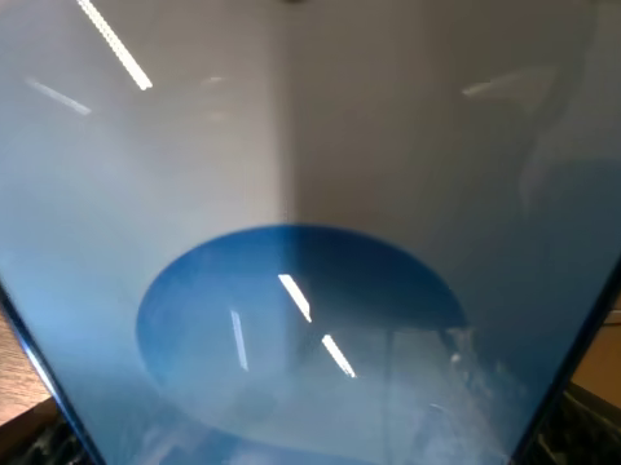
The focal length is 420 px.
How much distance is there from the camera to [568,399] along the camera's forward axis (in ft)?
0.232

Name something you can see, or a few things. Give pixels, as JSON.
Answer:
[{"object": "slim blue-screened phone", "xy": [300, 260]}]

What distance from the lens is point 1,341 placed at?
0.806 feet

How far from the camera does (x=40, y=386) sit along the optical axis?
27.0 centimetres

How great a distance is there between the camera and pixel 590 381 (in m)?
0.801

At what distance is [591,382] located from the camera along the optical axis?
80.0cm
